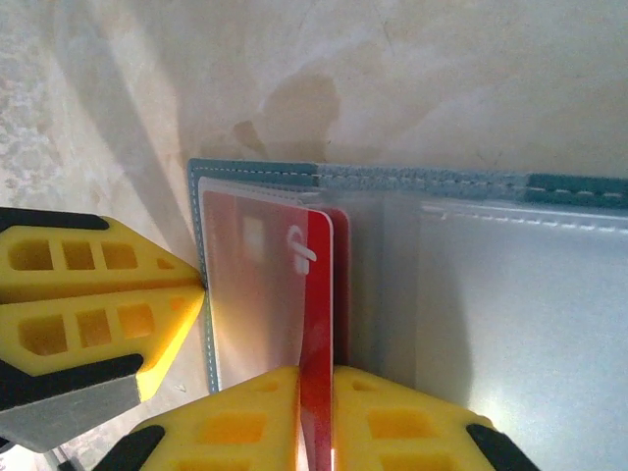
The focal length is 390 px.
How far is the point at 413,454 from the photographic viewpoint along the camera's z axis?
0.058 metres

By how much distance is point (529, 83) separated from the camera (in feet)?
0.203

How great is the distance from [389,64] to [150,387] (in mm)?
112

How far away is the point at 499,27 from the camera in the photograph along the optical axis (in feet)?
0.207

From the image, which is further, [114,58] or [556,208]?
[114,58]

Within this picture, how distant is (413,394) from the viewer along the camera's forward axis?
2.93 inches

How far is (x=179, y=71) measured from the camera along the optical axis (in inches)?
5.08

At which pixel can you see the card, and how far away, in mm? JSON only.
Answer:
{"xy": [319, 294], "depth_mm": 83}

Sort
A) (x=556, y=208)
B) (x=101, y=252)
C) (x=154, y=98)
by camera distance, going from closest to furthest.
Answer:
(x=556, y=208) → (x=101, y=252) → (x=154, y=98)

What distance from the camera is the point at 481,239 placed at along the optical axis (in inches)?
2.81

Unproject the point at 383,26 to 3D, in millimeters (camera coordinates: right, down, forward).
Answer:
(14, -43, 77)

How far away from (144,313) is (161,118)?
72mm

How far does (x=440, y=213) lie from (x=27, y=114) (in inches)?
11.98

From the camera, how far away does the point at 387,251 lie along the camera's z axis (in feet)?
0.280

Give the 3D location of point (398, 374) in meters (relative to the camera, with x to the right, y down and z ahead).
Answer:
(0.019, 0.031, 0.088)

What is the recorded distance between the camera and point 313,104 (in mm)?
93

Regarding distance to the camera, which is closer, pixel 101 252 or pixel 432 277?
pixel 432 277

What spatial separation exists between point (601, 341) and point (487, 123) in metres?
0.040
